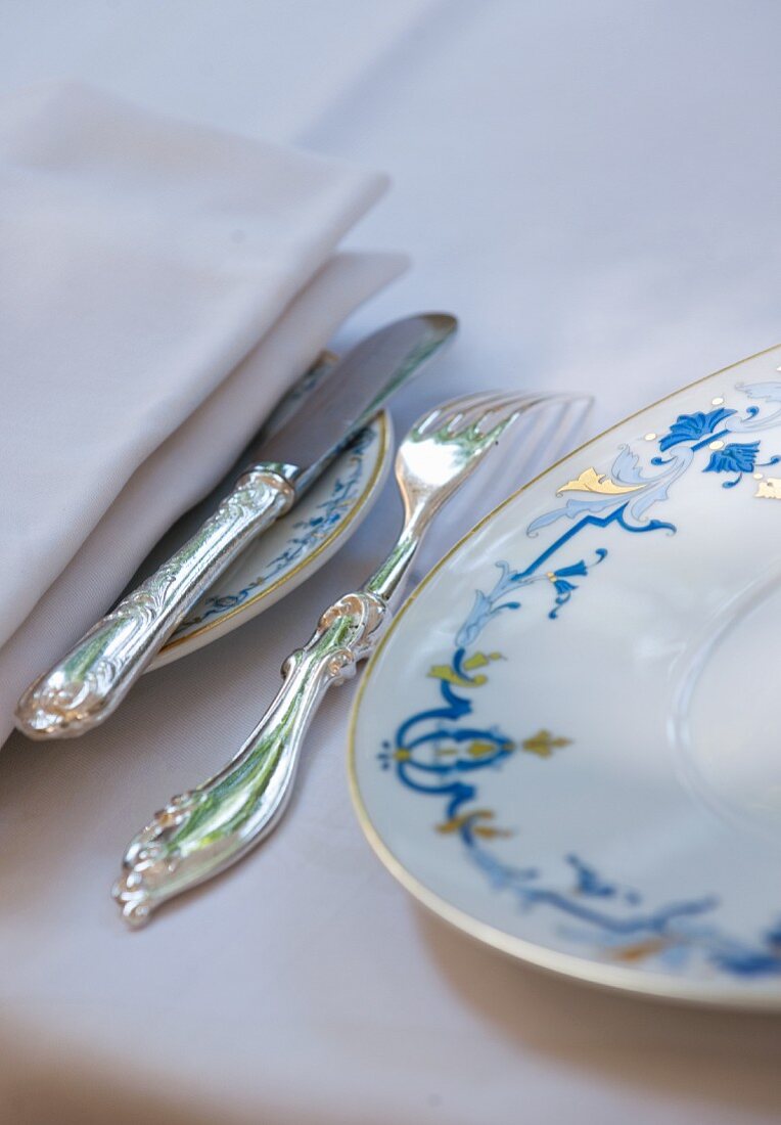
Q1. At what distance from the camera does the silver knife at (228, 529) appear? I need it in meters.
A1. 0.449 m

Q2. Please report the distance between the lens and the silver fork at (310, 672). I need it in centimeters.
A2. 41.3 cm

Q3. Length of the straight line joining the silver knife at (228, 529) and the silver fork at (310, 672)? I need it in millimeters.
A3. 53 mm

